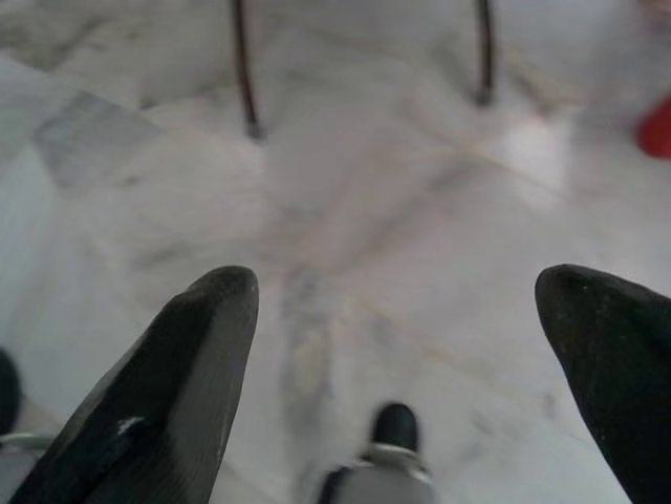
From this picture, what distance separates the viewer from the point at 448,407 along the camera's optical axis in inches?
24.28

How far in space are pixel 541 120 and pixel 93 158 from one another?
888mm

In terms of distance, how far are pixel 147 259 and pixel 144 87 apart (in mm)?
361

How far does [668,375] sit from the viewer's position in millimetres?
62

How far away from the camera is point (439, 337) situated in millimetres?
645

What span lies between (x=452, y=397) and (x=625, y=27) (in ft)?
2.645

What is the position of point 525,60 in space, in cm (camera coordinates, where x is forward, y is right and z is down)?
(83.0, 37.8, -36.4)

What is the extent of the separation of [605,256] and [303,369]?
20.86 inches

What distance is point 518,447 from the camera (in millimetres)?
591

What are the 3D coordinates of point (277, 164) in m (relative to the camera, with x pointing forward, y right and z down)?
(0.825, -0.108, -0.159)

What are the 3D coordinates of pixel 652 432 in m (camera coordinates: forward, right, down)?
(0.066, 0.050, 0.029)

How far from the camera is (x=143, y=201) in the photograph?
83.6cm

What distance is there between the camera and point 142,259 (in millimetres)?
813

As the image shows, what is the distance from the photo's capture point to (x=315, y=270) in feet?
2.360

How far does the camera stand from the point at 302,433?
2.107 feet

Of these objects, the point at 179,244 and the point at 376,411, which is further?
the point at 179,244

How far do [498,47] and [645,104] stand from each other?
0.305 meters

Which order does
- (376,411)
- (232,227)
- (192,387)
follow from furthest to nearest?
1. (232,227)
2. (376,411)
3. (192,387)

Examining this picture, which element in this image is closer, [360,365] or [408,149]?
[360,365]

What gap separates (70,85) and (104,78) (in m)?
0.076

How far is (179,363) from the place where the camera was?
6.1cm

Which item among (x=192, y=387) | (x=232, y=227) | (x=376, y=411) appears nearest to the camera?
(x=192, y=387)

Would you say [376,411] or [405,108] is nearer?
[376,411]
